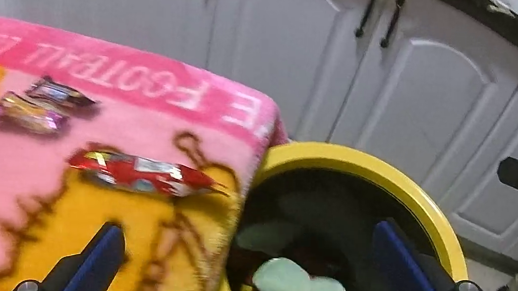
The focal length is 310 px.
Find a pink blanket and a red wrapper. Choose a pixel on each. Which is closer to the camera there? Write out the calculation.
Pink blanket: at (146, 106), depth: about 26.2 cm
Red wrapper: at (146, 173), depth: about 18.5 cm
Compare the depths: 18.5 < 26.2
Closer: red wrapper
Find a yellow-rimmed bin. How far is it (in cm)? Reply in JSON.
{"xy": [451, 240], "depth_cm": 26.4}
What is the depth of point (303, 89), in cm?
77.1
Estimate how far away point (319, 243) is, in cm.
42.1
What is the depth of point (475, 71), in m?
0.54
